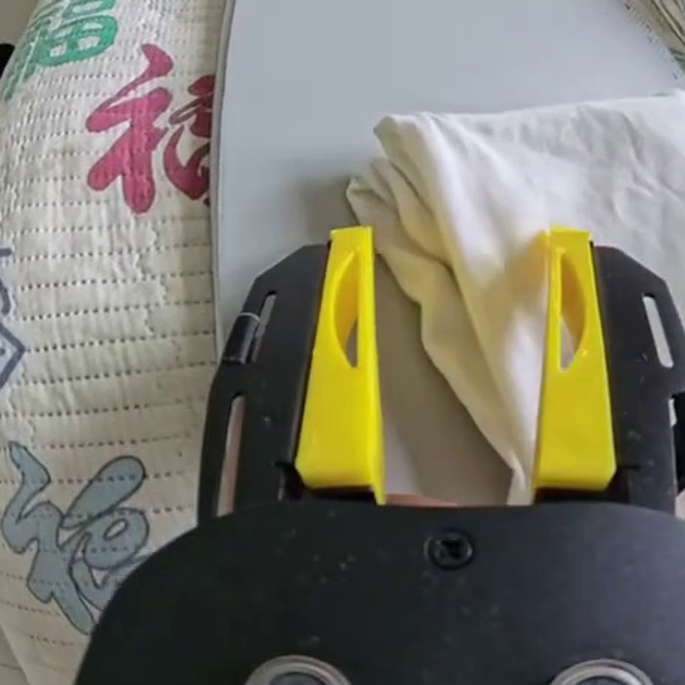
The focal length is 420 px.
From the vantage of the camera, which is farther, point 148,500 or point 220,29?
point 220,29

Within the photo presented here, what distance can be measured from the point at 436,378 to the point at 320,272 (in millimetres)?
94

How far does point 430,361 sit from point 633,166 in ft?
0.502

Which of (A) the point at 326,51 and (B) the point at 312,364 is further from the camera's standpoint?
(A) the point at 326,51

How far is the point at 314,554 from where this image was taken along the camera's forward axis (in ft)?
0.190

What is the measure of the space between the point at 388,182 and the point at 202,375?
11.7 centimetres

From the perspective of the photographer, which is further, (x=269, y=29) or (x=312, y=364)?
(x=269, y=29)

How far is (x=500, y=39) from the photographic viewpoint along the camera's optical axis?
9.71 inches

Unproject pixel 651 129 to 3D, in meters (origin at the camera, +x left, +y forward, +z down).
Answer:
(-0.175, 0.170, -0.115)

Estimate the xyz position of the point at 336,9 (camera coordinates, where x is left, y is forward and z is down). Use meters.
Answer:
(0.018, 0.222, -0.216)

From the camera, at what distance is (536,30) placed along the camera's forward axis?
26.1 cm

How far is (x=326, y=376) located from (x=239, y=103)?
0.177m

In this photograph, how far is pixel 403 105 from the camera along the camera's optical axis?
21.3 centimetres

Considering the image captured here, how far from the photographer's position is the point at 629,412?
64 millimetres

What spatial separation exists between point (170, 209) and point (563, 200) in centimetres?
19.2

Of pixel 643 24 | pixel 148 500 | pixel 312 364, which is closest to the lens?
pixel 312 364

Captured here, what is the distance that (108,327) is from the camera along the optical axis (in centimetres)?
17.7

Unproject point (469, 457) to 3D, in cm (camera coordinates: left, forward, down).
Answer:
(-5.1, 17.4, 5.1)

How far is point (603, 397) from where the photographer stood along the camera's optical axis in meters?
0.068

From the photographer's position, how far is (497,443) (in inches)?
6.21

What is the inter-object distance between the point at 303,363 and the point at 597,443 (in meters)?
0.058

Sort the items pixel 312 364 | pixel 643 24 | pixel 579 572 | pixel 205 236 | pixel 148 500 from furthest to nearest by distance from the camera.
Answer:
1. pixel 643 24
2. pixel 205 236
3. pixel 148 500
4. pixel 312 364
5. pixel 579 572

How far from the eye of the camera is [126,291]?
0.182 meters
